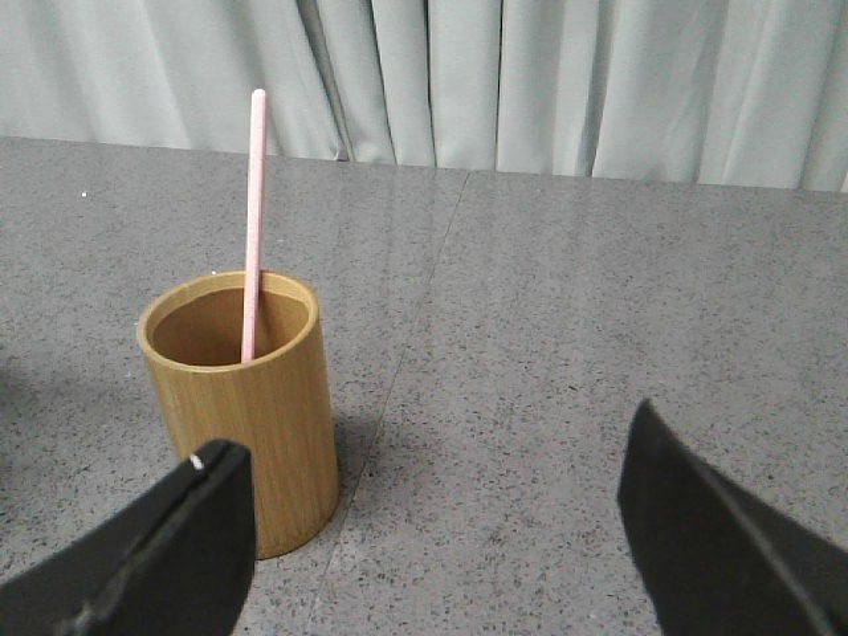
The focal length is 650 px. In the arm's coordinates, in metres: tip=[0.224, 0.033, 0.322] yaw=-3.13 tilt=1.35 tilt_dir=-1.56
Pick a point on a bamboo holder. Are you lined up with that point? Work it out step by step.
Bamboo holder: pixel (266, 403)
Spot straight below the gripper: below the picture
Error right in the picture ≈ -0.076 m
Error up in the picture ≈ 0.139 m
Picture right, in the arm's axes = (cos(yaw), sin(yaw)) = (cos(-3.13), sin(-3.13)) = (-1.000, -0.012)
Picture up, in the arm's axes = (-sin(yaw), cos(yaw)) = (0.012, -1.000)
Move = error right * picture right + error up * picture up = -0.076 * (-1.000, -0.012) + 0.139 * (0.012, -1.000) = (0.078, -0.138) m
Target = tip + move = (0.224, 0.033) + (0.078, -0.138) = (0.302, -0.105) m
Length of the move = sqrt(0.078^2 + (-0.138)^2) = 0.159 m
Lined up (within 0.02 m)? 0.159 >= 0.02, so no
